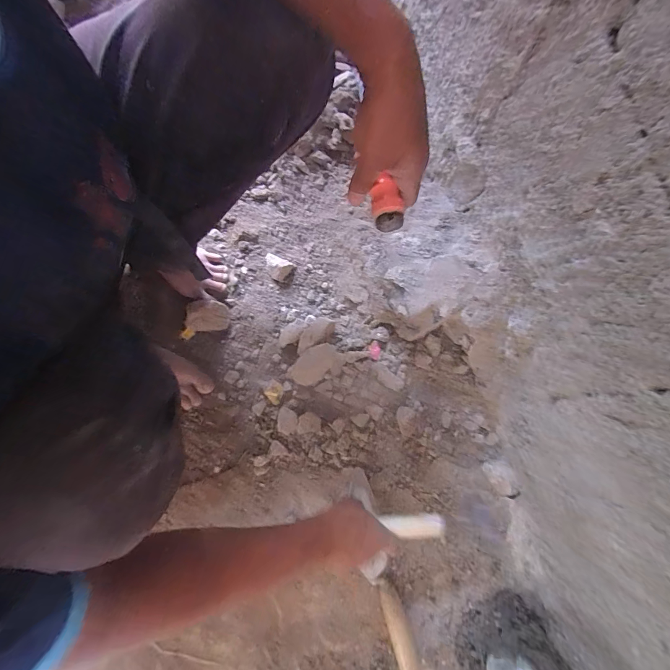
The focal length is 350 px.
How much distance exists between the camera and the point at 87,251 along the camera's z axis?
0.872ft

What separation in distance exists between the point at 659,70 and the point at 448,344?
40.0cm

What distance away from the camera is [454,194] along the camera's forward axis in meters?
0.583

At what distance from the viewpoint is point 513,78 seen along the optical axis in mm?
387

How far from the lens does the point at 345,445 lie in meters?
0.587

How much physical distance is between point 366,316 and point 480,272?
20.5 cm

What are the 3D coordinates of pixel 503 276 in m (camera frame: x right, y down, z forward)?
(0.229, -0.080, 0.475)

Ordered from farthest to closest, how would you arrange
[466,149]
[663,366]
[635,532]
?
[466,149] > [635,532] > [663,366]

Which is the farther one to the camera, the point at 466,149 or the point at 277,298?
the point at 277,298

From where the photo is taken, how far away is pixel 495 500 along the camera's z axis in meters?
0.549

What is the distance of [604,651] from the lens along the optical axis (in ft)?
1.308

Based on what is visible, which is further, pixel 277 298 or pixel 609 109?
pixel 277 298

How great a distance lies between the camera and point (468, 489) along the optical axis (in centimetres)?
56.9

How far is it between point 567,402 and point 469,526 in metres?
0.234

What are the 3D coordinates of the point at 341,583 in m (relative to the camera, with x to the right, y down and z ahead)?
(0.011, 0.404, 0.568)

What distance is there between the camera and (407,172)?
335mm

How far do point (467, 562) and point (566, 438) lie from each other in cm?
28.6

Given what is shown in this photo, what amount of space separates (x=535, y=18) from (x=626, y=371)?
34.6 cm

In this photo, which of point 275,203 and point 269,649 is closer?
point 269,649

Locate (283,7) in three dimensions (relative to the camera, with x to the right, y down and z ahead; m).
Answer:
(-0.042, -0.271, 0.289)

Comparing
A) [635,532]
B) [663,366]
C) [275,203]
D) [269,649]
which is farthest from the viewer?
[275,203]

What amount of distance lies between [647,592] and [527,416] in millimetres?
201

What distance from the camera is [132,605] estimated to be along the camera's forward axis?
0.965ft
